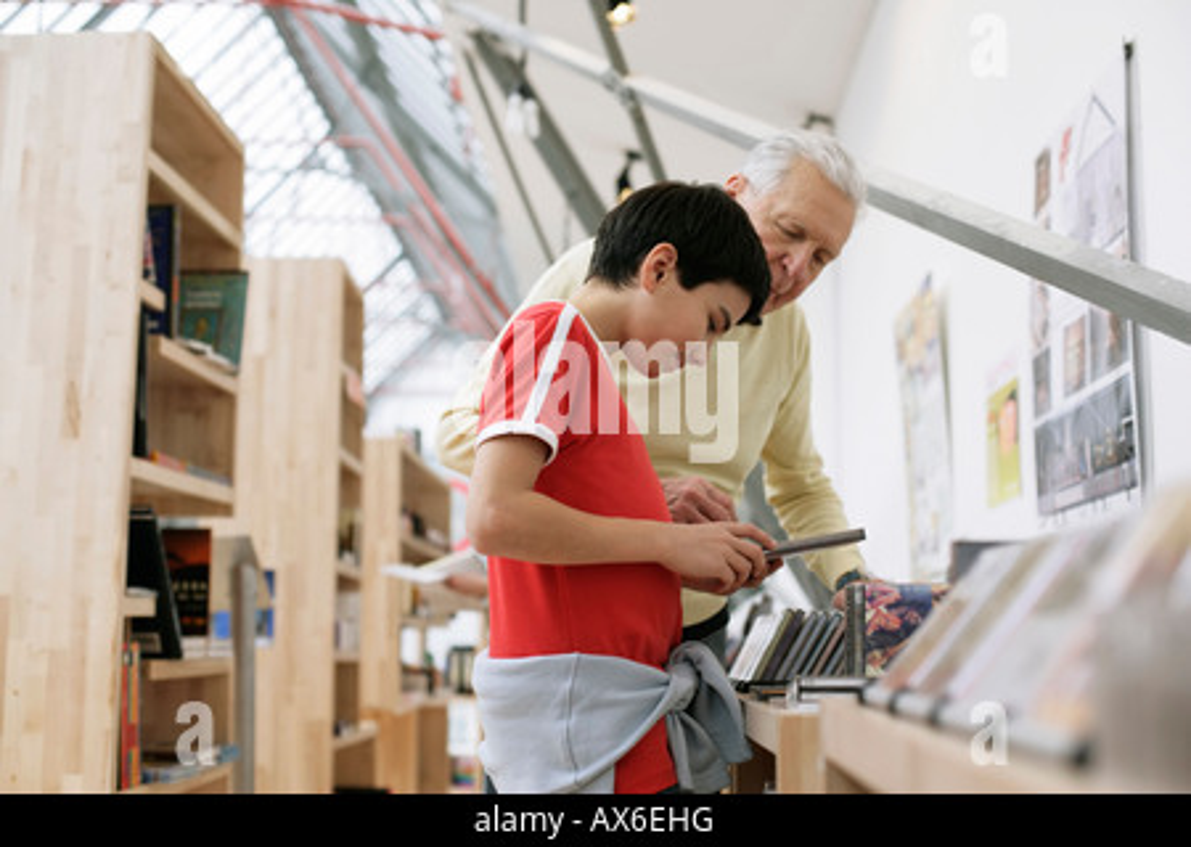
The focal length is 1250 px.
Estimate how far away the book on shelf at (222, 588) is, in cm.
313.7
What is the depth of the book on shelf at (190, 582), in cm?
294.3
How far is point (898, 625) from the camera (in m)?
1.403
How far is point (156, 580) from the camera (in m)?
2.658
